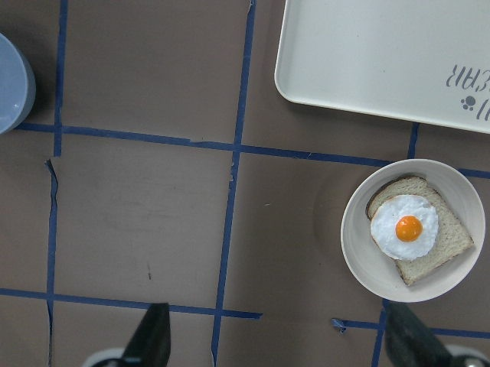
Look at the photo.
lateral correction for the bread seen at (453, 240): Right 27.2 cm
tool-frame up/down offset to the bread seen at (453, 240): Down 5.4 cm
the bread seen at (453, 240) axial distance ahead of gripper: 32.2 cm
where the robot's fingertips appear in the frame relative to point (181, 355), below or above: Above
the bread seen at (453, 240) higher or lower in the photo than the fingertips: Higher
